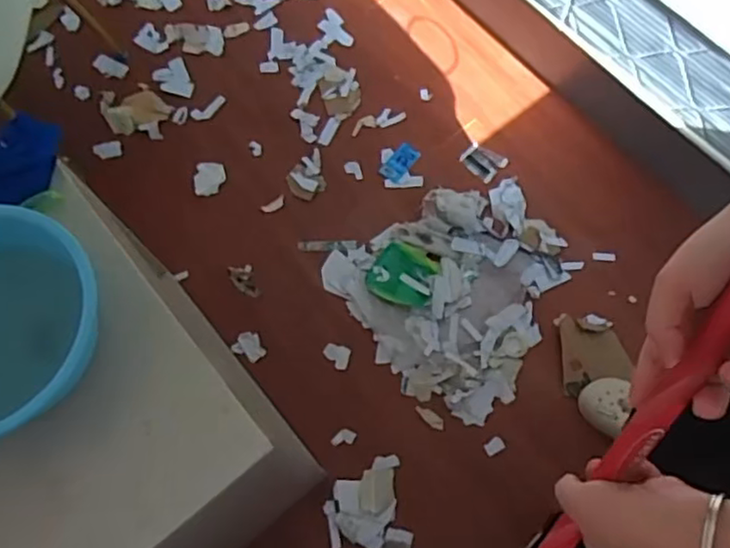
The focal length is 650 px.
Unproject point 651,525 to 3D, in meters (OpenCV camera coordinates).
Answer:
(0.187, 0.164, 0.416)

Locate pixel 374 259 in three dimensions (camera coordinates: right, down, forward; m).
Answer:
(0.019, -0.030, 1.358)

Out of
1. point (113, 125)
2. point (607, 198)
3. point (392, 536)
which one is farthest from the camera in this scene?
point (113, 125)

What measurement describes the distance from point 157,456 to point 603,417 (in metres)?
0.811

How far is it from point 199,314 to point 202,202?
25.9 centimetres

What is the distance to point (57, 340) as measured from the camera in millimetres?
736

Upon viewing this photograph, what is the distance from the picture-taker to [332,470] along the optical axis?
4.030 feet

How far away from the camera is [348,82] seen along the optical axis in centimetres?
153.8

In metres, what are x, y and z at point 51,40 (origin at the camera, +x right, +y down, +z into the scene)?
(-0.757, -0.566, 1.631)

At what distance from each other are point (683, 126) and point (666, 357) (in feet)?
3.111

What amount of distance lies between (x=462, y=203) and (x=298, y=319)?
408 millimetres

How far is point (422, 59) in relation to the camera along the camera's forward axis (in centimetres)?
155.2

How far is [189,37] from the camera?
63.26 inches

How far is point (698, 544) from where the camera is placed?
391 millimetres

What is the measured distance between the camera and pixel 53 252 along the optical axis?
2.431 feet

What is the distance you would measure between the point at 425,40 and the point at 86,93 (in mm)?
807

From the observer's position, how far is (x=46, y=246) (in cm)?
74.0

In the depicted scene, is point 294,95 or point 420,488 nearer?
point 420,488

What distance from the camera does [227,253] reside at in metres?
1.384

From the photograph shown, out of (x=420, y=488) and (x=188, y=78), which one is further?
(x=188, y=78)

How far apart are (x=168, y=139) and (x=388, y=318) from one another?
2.187 ft

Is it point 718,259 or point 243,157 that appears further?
point 243,157

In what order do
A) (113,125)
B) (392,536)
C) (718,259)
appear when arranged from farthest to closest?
(113,125), (392,536), (718,259)
